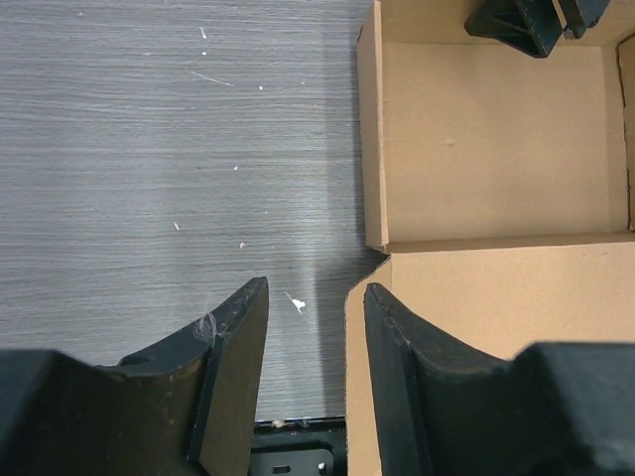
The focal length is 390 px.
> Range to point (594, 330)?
12.3 inches.
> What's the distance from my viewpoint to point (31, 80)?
12.4 inches.
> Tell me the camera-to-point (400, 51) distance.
13.6 inches.
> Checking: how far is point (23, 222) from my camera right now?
12.3 inches.
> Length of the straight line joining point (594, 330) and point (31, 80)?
19.9 inches.
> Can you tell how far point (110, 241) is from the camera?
12.6 inches.
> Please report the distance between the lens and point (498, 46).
14.0 inches.
